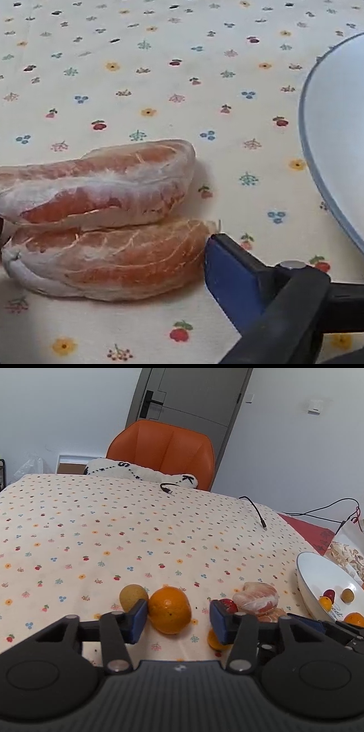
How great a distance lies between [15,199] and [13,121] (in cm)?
10.4

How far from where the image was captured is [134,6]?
353 mm

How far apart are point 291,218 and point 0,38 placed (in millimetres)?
242

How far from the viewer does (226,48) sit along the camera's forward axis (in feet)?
0.978

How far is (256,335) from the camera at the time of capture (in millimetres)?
75

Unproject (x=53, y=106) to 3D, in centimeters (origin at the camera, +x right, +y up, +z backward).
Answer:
(-6.7, 3.9, -25.2)

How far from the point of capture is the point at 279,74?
0.901 feet

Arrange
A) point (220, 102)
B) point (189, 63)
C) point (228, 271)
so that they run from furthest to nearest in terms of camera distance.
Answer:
1. point (189, 63)
2. point (220, 102)
3. point (228, 271)

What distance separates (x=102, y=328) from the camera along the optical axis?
0.156 m

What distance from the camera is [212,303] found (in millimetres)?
164

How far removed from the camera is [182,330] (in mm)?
157

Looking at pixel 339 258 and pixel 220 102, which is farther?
pixel 220 102

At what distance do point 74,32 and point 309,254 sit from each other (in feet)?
0.744

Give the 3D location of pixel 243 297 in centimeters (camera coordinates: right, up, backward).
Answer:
(1.5, -2.7, -11.2)

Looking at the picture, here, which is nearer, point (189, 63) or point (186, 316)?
point (186, 316)

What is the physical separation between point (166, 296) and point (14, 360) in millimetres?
55

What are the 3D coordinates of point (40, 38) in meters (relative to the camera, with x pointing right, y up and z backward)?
(-0.095, 0.097, -0.316)

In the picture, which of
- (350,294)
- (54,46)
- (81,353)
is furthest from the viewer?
(54,46)

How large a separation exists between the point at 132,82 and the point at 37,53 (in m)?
0.076

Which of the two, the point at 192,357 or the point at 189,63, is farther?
the point at 189,63

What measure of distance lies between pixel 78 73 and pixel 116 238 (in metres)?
0.147

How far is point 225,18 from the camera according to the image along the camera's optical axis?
1.095 feet

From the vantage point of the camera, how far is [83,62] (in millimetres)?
285
